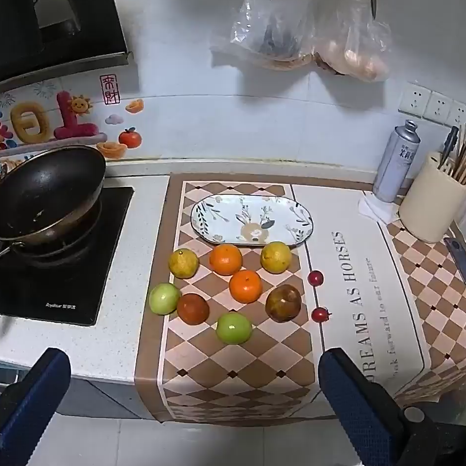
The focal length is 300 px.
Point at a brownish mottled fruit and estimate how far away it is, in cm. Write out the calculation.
Location: (282, 305)
Endpoints: (278, 286), (289, 320)
Span in the image = sqrt((289 - 278)^2 + (320 - 286)^2) = 36 px
True span: about 6.2 cm
Distance = focal length * true span / span in the image = 300 * 6.2 / 36 = 51.7 cm
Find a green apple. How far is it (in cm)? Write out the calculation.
Location: (233, 328)
Endpoints: (216, 327), (252, 327)
Span in the image = 252 - 216 = 36 px
True span: about 5.9 cm
Distance = focal length * true span / span in the image = 300 * 5.9 / 36 = 49.2 cm
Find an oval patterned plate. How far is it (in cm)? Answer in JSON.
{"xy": [233, 219], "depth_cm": 68.3}
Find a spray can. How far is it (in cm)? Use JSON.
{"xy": [403, 143], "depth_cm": 57.4}
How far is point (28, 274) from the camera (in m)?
0.61
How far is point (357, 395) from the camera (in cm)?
7.9
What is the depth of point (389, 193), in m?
0.69
